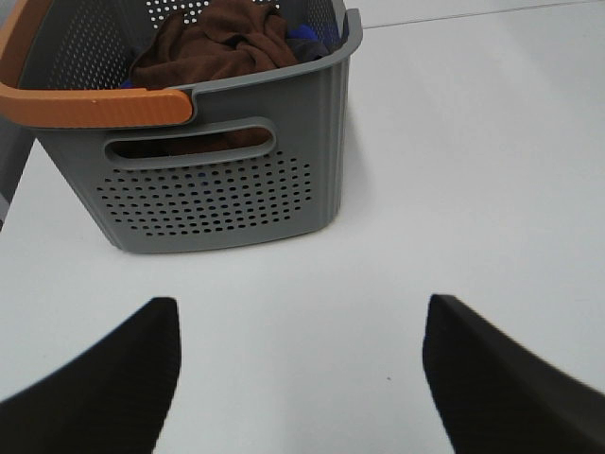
The orange handle at <133, 106>, when compared with the grey perforated basket at <269, 191> in the photo, sits on the left.
The way the grey perforated basket at <269, 191> must go, vertically in the frame, to land at the orange handle at <133, 106> is up.
